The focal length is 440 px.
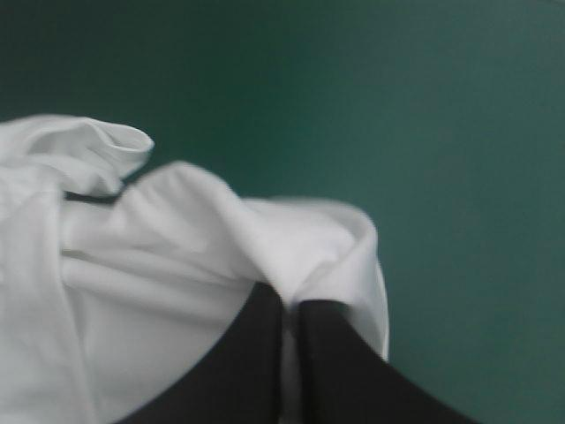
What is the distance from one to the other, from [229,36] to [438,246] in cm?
19.5

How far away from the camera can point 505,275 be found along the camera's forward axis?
25.7cm

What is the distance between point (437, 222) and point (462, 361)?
80mm

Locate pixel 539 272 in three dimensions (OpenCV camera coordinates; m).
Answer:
(0.149, 0.047, 0.255)

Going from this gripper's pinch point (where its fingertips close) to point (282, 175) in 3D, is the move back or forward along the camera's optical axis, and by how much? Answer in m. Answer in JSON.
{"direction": "forward", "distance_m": 0.160}

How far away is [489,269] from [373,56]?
15.1 cm

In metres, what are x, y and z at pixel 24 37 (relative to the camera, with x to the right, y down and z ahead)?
(-0.190, -0.113, 0.324)

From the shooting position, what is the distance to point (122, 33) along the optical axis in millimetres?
314

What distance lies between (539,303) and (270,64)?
22.0 centimetres

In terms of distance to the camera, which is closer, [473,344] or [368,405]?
[368,405]

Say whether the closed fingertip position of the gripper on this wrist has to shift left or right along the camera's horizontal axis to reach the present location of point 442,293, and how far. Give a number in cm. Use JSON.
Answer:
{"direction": "right", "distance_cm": 9.4}

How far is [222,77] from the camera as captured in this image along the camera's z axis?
29.9 cm

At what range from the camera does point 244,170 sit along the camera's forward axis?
0.939ft

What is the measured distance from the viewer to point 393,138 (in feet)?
0.912

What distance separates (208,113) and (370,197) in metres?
0.121

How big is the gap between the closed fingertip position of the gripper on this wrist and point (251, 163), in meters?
0.173

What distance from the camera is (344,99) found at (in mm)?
286

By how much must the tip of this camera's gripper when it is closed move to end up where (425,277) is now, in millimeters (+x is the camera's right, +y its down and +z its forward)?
(84, 19, 139)

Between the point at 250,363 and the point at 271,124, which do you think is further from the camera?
the point at 271,124

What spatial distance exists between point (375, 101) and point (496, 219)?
0.103m

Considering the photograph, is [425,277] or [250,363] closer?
[250,363]

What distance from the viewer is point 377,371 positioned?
74 mm

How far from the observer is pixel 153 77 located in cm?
30.5

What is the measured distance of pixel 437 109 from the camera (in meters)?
0.277

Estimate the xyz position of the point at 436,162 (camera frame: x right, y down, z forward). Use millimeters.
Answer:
(96, -18, 272)
